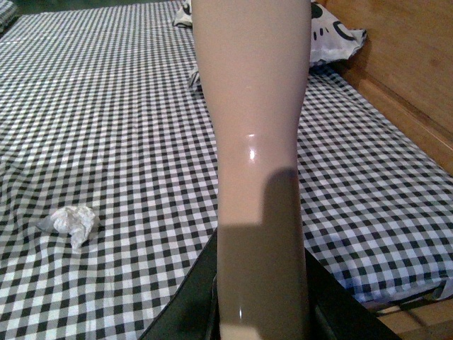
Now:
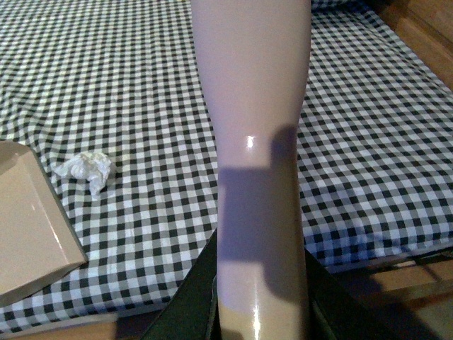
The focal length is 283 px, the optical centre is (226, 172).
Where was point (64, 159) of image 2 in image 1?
[48, 215]
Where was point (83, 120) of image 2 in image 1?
[69, 175]
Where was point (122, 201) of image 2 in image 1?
[104, 255]
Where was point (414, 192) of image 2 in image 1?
[386, 235]
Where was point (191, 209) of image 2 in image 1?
[173, 260]
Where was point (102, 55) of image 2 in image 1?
[91, 114]
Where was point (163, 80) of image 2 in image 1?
[148, 136]
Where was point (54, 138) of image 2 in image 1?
[40, 194]
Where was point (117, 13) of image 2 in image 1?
[108, 77]
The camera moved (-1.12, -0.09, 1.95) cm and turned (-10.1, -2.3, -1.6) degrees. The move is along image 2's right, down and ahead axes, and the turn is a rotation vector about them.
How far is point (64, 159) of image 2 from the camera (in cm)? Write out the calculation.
Match in image 1: (48, 215)
Lens distortion: small
With the camera's turn undone = (48, 215) rotated by (10.1, 2.3, 1.6) degrees = (65, 160)
Disparity in x = 65 - 64 = 1 px, too small to triangulate
Depth: about 42.0 cm
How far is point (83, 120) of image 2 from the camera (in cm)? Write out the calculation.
Match in image 1: (69, 175)
Lens distortion: small
With the camera's turn undone = (69, 175) rotated by (10.1, 2.3, 1.6) degrees = (82, 121)
Disparity in x = 82 - 83 = -1 px, too small to triangulate
Depth: about 47.0 cm
